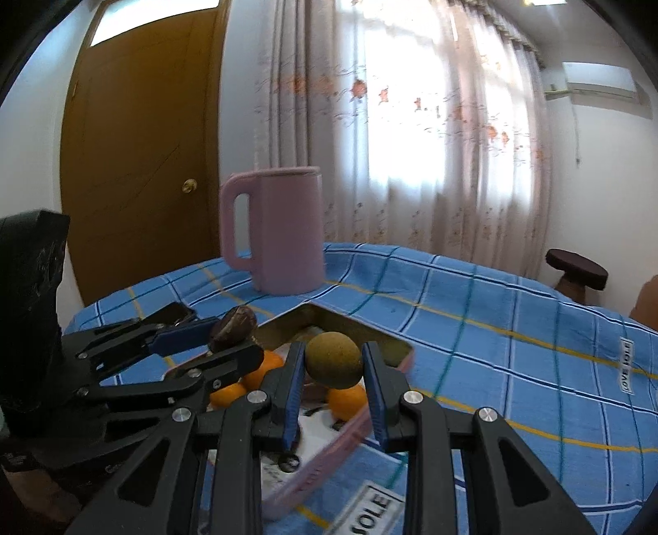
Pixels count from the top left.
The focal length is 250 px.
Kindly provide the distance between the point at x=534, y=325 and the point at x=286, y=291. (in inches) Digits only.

15.8

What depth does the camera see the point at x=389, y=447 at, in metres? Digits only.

0.064

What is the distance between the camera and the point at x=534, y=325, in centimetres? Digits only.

27.4

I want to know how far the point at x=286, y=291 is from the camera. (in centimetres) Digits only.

42.7

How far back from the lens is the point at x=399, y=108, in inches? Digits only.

38.3

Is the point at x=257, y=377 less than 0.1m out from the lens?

Nope

